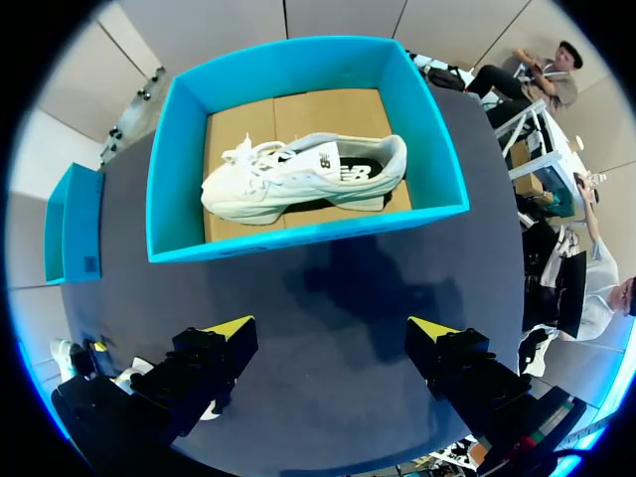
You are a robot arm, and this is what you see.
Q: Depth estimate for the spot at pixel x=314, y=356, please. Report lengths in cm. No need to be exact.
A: Close to 32 centimeters.
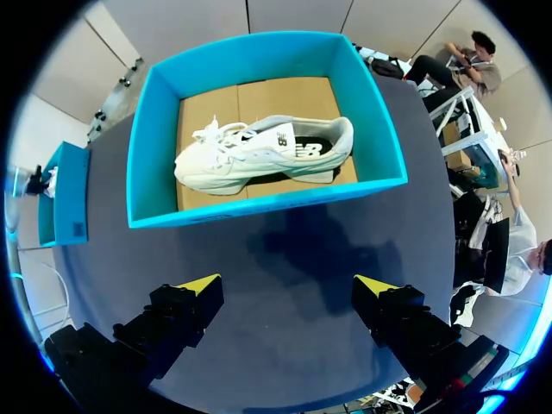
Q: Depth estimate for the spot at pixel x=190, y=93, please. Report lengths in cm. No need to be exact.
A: Close to 30 centimeters.
